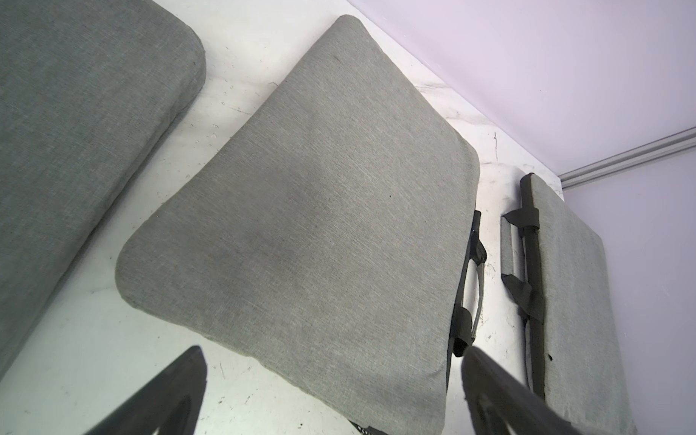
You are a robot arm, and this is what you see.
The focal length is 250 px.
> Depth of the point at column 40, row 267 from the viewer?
roughly 13.8 cm
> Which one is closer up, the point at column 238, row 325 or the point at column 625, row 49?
the point at column 238, row 325
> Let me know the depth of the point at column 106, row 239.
roughly 17.9 cm
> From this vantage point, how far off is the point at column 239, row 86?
roughly 26.7 cm
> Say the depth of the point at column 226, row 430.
roughly 18.6 cm
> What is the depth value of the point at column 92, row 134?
roughly 16.4 cm
